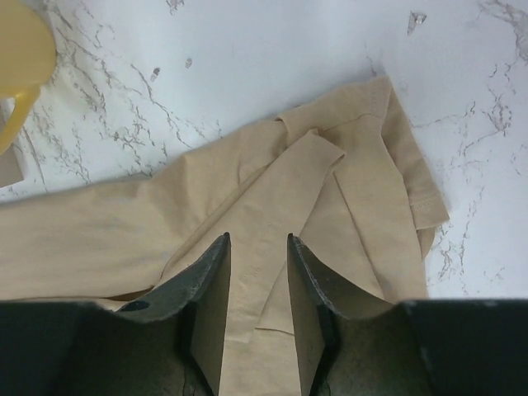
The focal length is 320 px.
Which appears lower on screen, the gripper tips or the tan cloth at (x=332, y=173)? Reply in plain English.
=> The gripper tips are lower in the photo.
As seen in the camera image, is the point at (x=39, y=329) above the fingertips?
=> No.
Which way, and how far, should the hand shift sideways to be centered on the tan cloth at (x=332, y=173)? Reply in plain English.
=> I need to move sideways to line up with the tan cloth at (x=332, y=173), and the move is 1.9in right.
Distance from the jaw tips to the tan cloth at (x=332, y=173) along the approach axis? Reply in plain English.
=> The approach depth from the fingertips to the tan cloth at (x=332, y=173) is about 2.8in.
